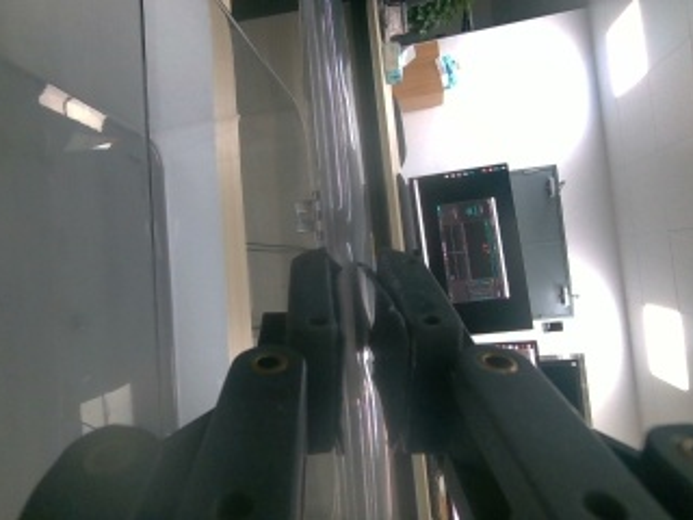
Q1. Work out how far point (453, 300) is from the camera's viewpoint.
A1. Looks like 173.0cm.

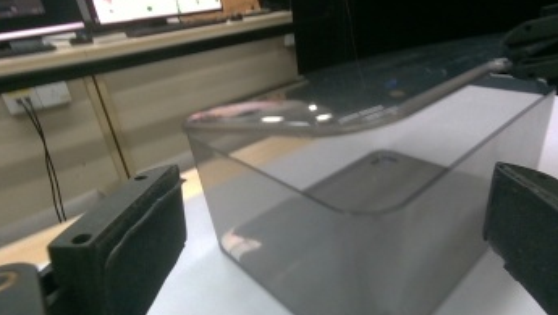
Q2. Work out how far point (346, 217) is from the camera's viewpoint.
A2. Looks like 13.8cm.

